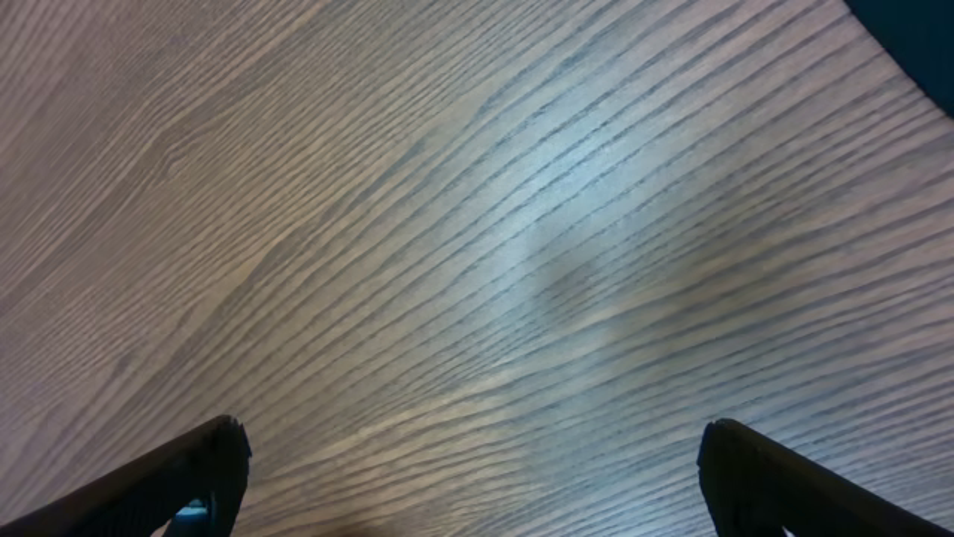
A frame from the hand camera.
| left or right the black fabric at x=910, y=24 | right |
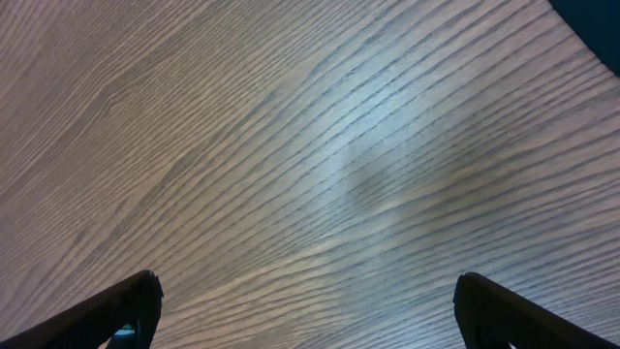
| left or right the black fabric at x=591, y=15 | right |
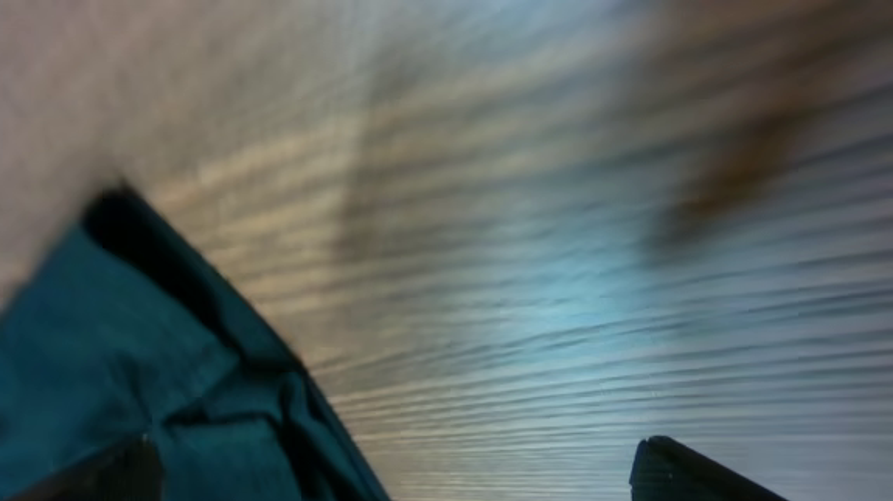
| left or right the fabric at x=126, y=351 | left |
